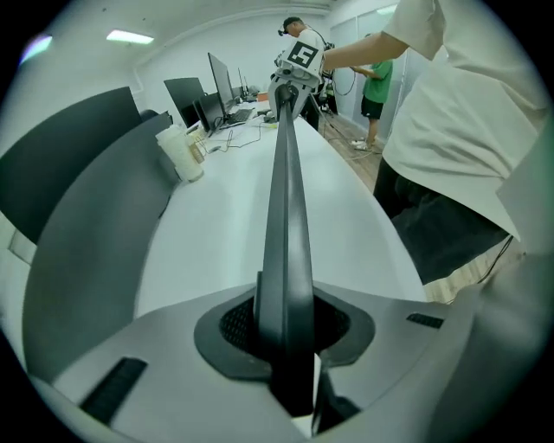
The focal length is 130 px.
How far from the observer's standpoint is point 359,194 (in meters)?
0.277

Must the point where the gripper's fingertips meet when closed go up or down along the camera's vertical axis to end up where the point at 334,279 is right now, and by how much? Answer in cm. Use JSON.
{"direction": "down", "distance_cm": 4.3}

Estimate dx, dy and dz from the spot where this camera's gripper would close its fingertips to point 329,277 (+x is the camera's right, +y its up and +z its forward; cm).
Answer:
(7.0, -4.1, 7.8)

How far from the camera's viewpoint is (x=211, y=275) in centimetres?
21.4

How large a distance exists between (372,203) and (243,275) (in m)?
0.302

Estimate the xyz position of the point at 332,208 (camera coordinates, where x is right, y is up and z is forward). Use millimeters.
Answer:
(112, 18, 263)

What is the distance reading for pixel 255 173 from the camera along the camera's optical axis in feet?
1.225

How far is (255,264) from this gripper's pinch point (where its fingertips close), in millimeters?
122

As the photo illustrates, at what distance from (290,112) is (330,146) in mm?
263

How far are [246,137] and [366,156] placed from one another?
1.965m

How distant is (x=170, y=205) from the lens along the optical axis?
0.360 m

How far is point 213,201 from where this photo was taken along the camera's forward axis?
1.087 feet

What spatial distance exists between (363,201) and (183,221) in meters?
0.453

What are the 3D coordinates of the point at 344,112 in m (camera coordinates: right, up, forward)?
(1.695, 2.753, 2.689)

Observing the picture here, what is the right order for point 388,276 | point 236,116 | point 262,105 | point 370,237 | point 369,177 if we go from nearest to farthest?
point 388,276
point 370,237
point 236,116
point 262,105
point 369,177

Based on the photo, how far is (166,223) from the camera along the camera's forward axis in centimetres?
31.5

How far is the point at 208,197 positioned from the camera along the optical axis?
1.128 ft

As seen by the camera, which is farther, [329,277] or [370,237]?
[370,237]

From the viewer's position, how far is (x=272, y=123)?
1.819 feet

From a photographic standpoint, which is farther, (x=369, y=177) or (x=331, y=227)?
(x=369, y=177)

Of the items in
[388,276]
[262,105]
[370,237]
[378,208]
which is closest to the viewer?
[388,276]

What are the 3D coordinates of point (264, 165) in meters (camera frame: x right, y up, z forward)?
(-0.047, 0.162, 0.392)

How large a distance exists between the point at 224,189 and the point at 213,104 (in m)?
0.909

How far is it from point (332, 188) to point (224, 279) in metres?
0.302

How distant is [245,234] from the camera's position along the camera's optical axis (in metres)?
0.257

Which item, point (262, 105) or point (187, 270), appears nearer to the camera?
point (187, 270)

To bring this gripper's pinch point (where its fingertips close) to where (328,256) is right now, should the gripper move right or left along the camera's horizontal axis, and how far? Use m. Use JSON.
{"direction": "right", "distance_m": 0.074}
